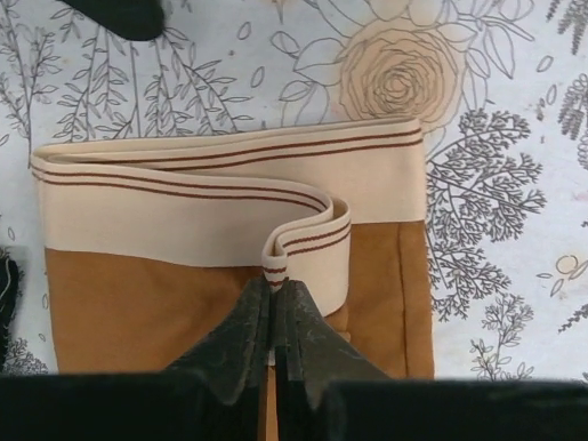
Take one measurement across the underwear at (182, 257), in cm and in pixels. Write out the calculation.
Real size ≈ 14.6 cm
Endpoints: (45, 263), (425, 247)
Size in pixels = √((425 − 45)² + (263 − 247)²) = 380 px
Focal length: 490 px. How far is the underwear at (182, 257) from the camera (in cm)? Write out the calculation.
Depth = focal length × real size ÷ size in pixels = 490 × 14.6 ÷ 380 = 18.8 cm
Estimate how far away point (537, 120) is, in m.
0.16
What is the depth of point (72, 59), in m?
0.18
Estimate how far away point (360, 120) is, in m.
0.17
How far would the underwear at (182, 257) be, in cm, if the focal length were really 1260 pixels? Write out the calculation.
Depth = focal length × real size ÷ size in pixels = 1260 × 14.6 ÷ 380 = 48.4 cm
